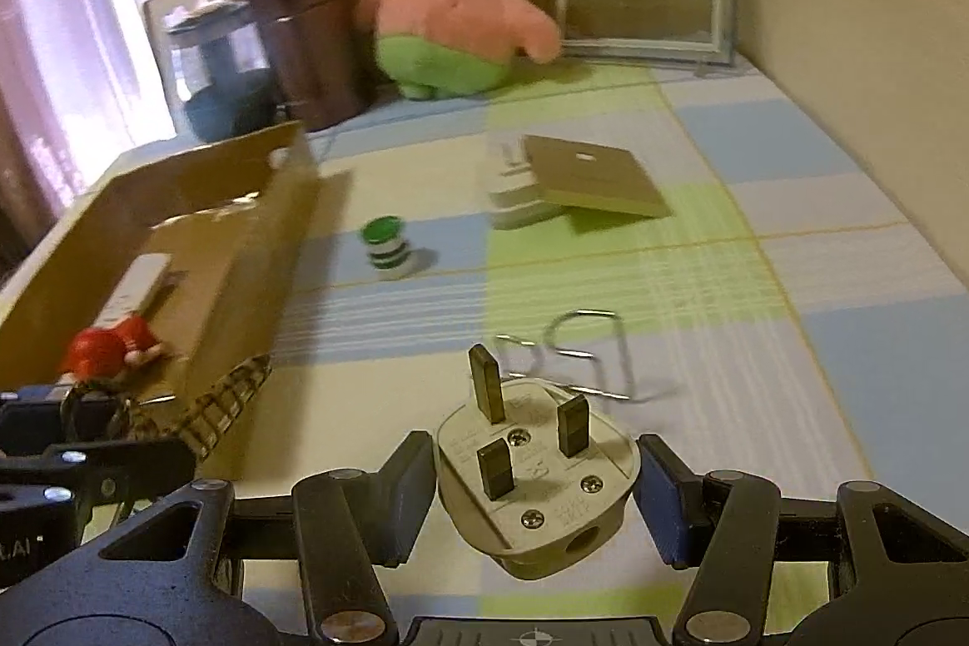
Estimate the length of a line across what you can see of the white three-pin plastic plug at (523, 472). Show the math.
Real size ≈ 4.7 cm
Endpoints: (436, 428), (622, 522)
Apparent size = √((622 - 436)² + (522 - 428)²) = 208 px
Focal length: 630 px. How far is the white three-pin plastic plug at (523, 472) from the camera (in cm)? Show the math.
Distance from the camera = focal length · real size / apparent size = 630 · 4.7 / 208 = 14.2 cm
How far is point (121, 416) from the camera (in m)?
0.180
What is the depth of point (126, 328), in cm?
35.8
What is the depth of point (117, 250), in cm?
49.5
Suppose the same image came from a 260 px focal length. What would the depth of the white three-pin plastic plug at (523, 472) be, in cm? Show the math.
Distance from the camera = focal length · real size / apparent size = 260 · 4.7 / 208 = 5.9 cm
